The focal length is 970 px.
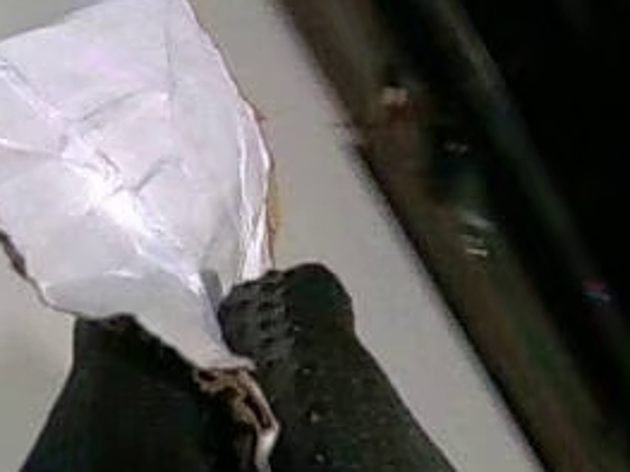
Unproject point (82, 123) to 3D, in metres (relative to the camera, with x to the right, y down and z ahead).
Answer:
(-0.022, -0.011, 0.091)

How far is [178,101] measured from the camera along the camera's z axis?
4.17 inches

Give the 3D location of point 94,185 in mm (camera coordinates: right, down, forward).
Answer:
(-20, -5, 86)

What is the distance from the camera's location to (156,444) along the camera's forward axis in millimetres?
65

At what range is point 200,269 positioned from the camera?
0.297 feet

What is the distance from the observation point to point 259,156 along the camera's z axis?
11.8cm

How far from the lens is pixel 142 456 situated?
2.50 inches

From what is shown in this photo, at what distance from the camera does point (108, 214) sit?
0.085 meters

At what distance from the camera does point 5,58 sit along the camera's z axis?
0.089 meters

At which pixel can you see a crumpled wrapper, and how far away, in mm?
(106, 149), 91 mm

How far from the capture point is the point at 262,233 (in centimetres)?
10.8
